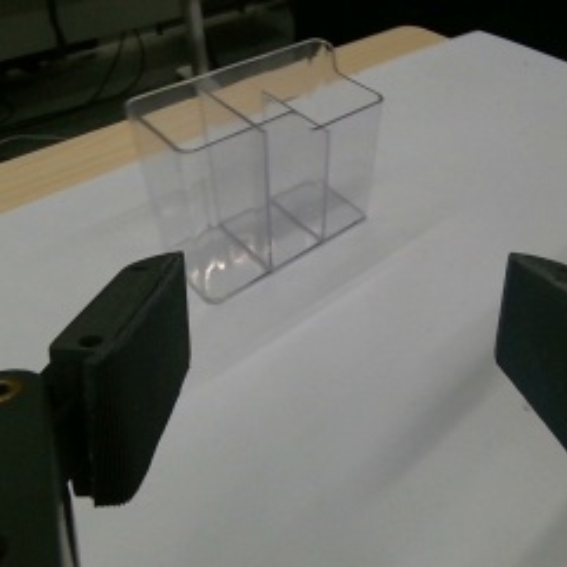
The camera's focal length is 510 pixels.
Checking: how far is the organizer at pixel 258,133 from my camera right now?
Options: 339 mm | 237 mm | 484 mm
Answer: 237 mm
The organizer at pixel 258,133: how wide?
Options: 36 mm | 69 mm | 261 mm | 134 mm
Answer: 134 mm
